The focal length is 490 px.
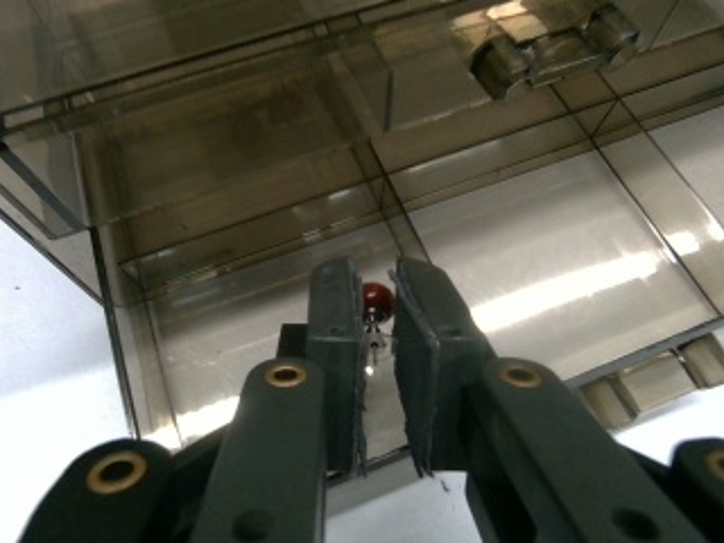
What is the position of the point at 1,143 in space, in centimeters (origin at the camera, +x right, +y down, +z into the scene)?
(-6.0, -2.1, 7.7)

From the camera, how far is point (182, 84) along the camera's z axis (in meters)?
0.083

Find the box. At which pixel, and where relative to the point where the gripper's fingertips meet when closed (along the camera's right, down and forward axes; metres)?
(548, 259), offset (0.053, -0.011, 0.032)

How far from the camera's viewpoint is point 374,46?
0.093 m

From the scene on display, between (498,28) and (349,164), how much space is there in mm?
65

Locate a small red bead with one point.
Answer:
[376,297]

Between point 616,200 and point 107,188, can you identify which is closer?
point 107,188

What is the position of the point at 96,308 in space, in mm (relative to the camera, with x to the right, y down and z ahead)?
(-77, 11, 136)

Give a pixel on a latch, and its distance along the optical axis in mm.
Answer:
[550, 46], 105 mm

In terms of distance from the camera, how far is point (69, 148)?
0.084 metres

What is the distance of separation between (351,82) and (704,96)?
13.9 cm

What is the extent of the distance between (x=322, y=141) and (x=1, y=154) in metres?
0.062

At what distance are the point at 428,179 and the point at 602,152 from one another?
0.187 feet

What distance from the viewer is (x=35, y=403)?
12.4 cm

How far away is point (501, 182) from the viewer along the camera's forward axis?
0.157 meters

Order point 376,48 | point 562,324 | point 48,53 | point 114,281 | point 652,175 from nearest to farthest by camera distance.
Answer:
point 48,53
point 376,48
point 114,281
point 562,324
point 652,175

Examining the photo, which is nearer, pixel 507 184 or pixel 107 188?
pixel 107 188

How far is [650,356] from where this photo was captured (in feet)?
0.377

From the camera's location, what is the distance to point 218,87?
8.7 centimetres

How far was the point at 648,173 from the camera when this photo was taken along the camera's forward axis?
159 mm
